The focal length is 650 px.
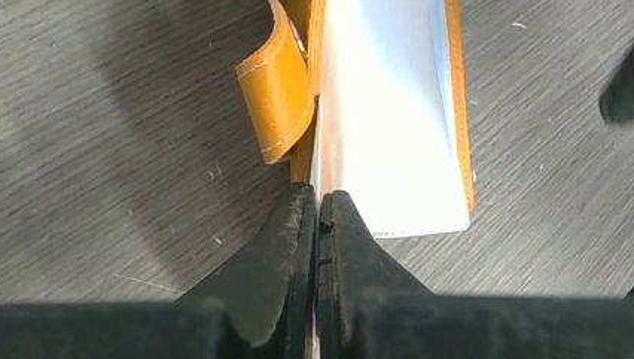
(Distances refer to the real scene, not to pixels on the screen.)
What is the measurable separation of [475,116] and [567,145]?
73mm

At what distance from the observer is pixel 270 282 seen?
8.9 centimetres

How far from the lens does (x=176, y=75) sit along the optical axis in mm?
201

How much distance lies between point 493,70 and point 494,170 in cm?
4.6

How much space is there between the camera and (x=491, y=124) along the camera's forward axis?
0.291 meters

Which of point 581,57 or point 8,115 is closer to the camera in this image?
point 8,115

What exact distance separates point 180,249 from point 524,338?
18.3 cm

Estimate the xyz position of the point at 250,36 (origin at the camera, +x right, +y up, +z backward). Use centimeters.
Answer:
(-2.2, 4.9, -21.5)

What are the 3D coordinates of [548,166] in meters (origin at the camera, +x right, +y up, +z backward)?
(0.115, 0.007, -0.318)

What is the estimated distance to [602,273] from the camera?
0.354m

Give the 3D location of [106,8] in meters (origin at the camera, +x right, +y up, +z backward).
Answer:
(-0.062, 0.051, -0.186)

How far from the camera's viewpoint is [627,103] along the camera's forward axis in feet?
0.654

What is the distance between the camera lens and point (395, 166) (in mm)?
226

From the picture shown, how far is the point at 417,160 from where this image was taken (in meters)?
0.231

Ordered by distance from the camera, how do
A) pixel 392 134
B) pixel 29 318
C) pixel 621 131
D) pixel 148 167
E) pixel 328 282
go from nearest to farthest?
pixel 29 318, pixel 328 282, pixel 148 167, pixel 392 134, pixel 621 131

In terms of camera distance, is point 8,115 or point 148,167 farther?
point 148,167

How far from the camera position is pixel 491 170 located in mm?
294

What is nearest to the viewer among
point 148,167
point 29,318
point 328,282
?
point 29,318

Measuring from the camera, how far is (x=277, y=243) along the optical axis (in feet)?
0.343

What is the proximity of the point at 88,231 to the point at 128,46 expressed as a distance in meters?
0.056

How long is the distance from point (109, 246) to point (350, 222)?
105mm

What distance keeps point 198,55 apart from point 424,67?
0.084m

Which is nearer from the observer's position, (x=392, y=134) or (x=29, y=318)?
(x=29, y=318)
